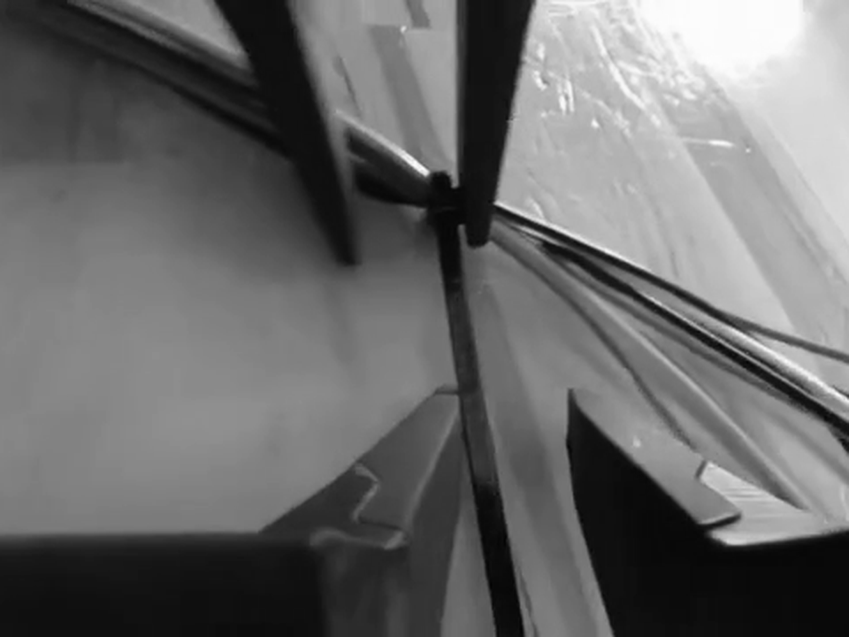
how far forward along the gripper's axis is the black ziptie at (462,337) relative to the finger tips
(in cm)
1.5 centimeters

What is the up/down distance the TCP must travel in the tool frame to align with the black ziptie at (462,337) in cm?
Up 1.0 centimeters

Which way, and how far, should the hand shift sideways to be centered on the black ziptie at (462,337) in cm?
Left 1.1 centimeters

